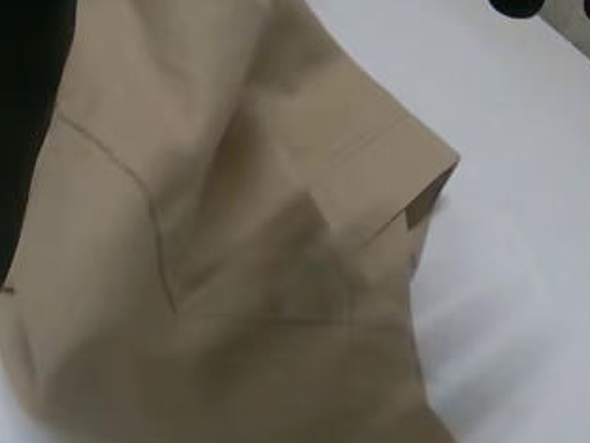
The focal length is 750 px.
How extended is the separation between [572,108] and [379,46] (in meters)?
0.179

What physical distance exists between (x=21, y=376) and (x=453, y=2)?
1.623 feet

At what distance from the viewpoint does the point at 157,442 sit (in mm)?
211

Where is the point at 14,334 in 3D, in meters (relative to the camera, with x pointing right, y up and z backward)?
(-0.077, -0.031, -0.212)

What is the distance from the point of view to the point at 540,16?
27.97 inches

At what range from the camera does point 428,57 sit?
492 mm

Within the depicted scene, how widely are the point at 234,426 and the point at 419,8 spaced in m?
0.414

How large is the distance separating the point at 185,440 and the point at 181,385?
0.65 inches

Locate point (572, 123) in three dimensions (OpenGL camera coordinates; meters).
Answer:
(0.201, 0.072, -0.527)

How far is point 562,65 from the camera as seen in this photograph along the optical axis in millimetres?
627

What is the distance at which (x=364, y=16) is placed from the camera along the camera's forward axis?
495 mm

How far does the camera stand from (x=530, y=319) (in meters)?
0.324

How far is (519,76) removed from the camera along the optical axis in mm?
549

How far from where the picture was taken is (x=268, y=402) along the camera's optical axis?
0.232 m

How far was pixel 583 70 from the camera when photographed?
64.6 centimetres

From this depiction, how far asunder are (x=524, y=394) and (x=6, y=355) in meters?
0.189

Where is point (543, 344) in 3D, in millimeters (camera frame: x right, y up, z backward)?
(109, -54, -314)
